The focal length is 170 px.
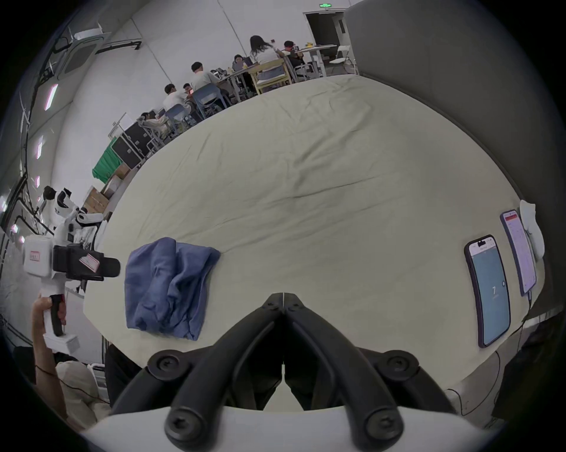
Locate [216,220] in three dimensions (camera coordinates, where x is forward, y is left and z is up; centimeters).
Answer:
(34.1, 14.2, 1.3)

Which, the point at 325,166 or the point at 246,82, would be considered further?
the point at 246,82

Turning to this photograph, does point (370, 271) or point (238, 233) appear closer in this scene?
point (370, 271)

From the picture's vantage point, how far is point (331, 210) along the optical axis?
0.263 meters

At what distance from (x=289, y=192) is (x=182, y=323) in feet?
1.021

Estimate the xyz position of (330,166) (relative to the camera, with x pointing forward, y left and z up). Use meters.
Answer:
(0.318, -0.095, 0.120)

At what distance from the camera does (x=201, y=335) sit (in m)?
0.214

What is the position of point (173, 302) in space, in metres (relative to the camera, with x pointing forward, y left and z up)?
(0.221, 0.180, -0.125)

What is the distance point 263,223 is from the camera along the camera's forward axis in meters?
0.295

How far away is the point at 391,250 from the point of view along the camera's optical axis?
0.198 m

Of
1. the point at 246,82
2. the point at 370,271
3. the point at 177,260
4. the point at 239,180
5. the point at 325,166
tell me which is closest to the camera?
the point at 370,271

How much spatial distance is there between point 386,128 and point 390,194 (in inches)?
9.61

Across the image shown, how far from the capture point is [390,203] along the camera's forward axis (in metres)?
0.234

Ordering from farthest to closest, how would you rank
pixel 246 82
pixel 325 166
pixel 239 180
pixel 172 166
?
pixel 246 82
pixel 172 166
pixel 239 180
pixel 325 166

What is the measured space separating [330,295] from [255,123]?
652 millimetres

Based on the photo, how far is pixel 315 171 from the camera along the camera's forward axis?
0.325 metres

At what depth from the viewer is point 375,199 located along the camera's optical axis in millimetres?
247

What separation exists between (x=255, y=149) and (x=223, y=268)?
0.346m

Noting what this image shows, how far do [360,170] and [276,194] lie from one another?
0.559 ft

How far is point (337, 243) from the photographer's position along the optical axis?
23.1cm

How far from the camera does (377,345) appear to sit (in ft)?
0.470

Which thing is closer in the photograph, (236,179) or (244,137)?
(236,179)

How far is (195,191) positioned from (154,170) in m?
0.738
